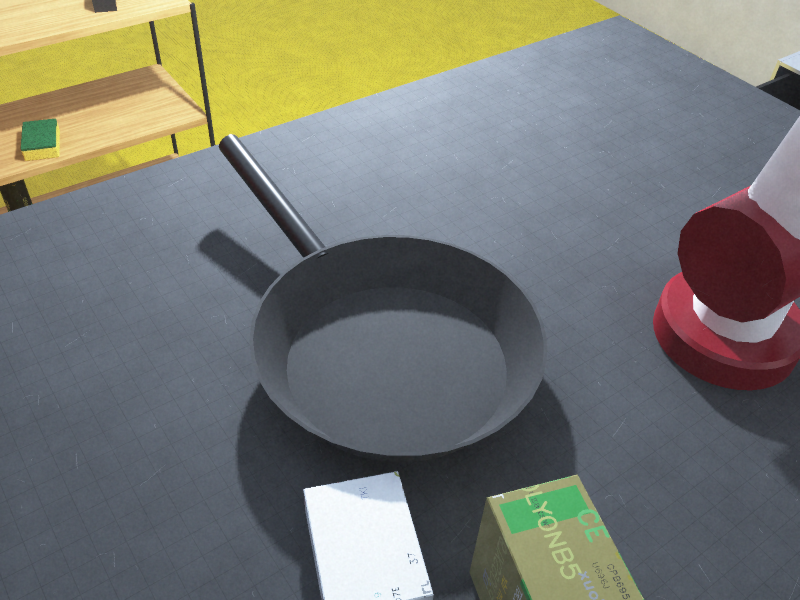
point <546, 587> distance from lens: 43 cm
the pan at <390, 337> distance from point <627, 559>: 26 cm
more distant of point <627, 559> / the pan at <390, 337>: the pan at <390, 337>
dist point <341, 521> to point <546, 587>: 16 cm
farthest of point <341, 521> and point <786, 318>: point <786, 318>
